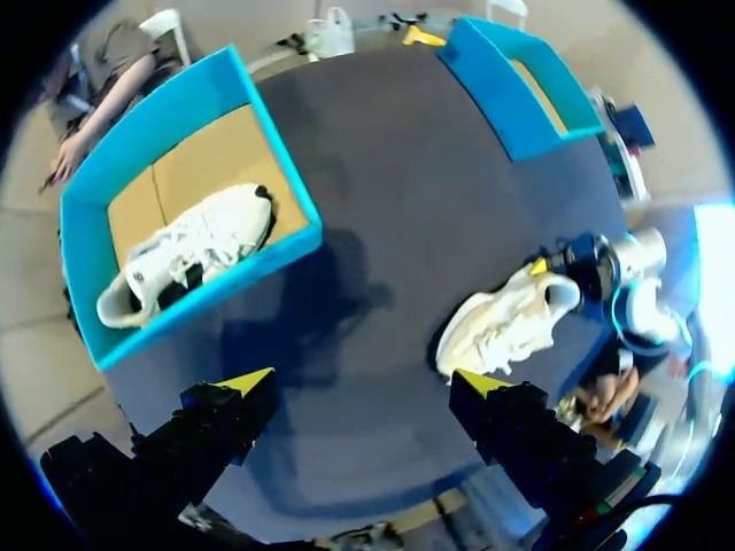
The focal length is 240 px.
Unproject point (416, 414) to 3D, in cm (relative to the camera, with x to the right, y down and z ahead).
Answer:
(9.0, 23.8, 37.8)

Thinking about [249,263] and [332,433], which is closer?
[249,263]

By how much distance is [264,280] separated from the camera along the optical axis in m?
0.324

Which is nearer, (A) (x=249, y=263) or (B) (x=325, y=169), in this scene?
(A) (x=249, y=263)

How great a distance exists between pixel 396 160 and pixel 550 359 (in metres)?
0.555

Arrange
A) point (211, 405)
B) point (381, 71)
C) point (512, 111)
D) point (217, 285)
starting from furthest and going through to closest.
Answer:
point (381, 71)
point (512, 111)
point (217, 285)
point (211, 405)

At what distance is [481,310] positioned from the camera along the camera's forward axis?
0.335m

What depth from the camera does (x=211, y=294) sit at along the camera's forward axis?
201 millimetres

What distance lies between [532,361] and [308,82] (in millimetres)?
711

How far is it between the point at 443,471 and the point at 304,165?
2.175 ft

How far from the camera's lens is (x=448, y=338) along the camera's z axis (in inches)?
13.34

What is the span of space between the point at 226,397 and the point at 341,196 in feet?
1.024

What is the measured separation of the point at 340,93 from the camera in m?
0.322

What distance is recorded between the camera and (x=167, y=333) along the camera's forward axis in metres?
0.277

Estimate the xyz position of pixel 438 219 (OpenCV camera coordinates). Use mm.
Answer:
(114, -96, 363)

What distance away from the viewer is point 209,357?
31.3 centimetres

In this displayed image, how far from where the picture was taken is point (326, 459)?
1.167 ft

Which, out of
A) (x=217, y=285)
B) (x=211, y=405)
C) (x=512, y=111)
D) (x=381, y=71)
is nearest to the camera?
(x=211, y=405)

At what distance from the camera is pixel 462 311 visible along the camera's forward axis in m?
0.358

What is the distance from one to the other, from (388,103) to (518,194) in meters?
0.301

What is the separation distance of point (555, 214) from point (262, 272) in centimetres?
59.2

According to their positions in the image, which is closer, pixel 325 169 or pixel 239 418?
pixel 239 418

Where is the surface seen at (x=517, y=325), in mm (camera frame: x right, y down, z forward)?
(216, 64, 294)
